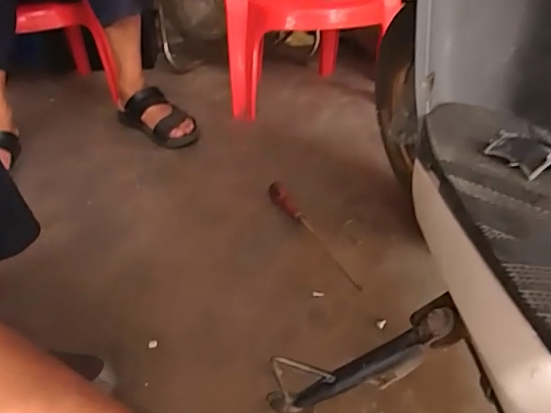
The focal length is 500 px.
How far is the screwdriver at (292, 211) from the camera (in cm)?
86.4
